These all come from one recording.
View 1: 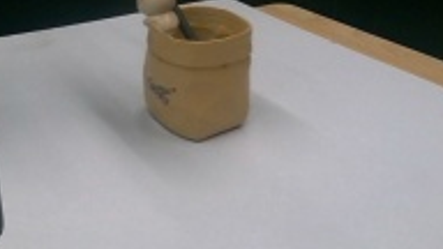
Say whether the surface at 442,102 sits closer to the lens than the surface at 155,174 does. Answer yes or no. no
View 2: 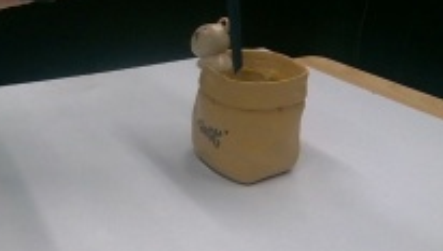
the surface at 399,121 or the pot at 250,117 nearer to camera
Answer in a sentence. The pot at 250,117 is nearer.
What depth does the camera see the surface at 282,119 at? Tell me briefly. Maybe 0.320m.
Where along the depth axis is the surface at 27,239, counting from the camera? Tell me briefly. Around 0.263m.
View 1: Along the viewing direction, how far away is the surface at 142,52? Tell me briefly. Somewhere near 0.502m.
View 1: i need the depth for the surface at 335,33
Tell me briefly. Roughly 0.621m.
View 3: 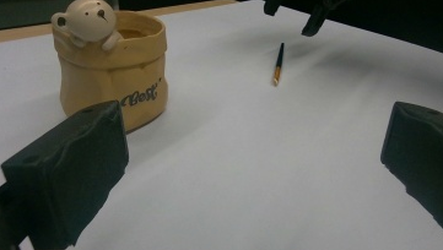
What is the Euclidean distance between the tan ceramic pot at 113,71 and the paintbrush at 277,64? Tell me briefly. About 0.229m.
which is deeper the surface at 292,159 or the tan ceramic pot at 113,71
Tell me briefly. Probably the surface at 292,159.
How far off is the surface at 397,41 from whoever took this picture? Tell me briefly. 0.529m.
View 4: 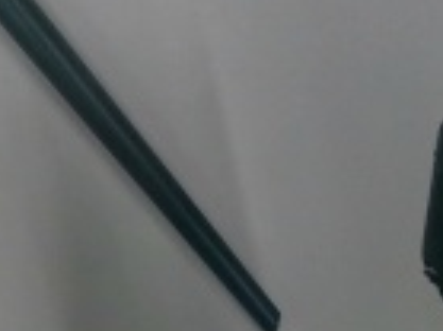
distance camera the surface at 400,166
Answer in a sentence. The surface at 400,166 sits about 0.158m away.
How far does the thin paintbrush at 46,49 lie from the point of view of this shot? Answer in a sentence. That's 0.133m.
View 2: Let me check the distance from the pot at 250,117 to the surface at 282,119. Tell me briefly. Around 0.023m.
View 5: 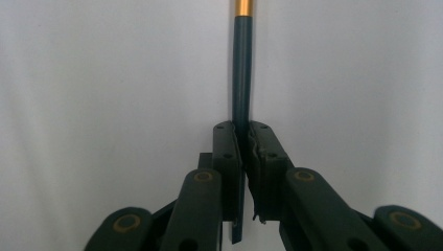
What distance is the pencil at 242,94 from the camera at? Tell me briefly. Estimated at 0.102m.
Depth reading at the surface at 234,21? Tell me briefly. Approximately 0.099m.
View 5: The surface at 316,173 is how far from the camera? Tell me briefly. About 0.069m.
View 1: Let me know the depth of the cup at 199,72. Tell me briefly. Somewhere near 0.334m.
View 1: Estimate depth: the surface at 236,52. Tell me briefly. Depth: 0.336m.
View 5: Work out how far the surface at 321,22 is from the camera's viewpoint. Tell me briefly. Around 0.099m.
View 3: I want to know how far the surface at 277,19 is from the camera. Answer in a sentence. I'd estimate 0.569m.
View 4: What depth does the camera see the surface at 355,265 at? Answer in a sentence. I'd say 0.159m.
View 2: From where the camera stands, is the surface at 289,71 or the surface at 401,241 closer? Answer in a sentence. That would be the surface at 401,241.
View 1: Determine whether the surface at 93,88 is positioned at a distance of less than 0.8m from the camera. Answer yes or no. yes
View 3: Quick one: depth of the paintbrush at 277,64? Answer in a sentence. The camera is 0.353m from the paintbrush at 277,64.
